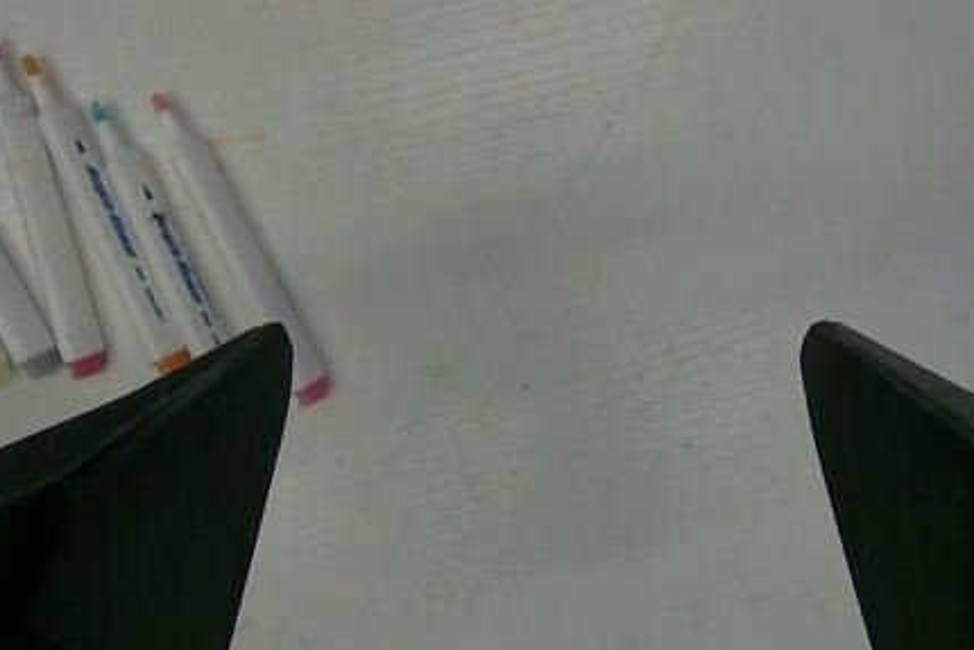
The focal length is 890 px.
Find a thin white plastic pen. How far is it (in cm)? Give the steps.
Pixel: (200, 175)
Opposite edges: (156, 95), (319, 398)
Apparent size = sqrt((319 - 156)**2 + (398 - 95)**2) = 344 px
Actual size ~ 11.1 cm
Distance from the camera = focal length * actual size / apparent size = 890 * 11.1 / 344 = 28.7 cm
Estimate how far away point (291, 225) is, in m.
0.29
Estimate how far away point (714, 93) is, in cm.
29.2
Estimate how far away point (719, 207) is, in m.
0.29
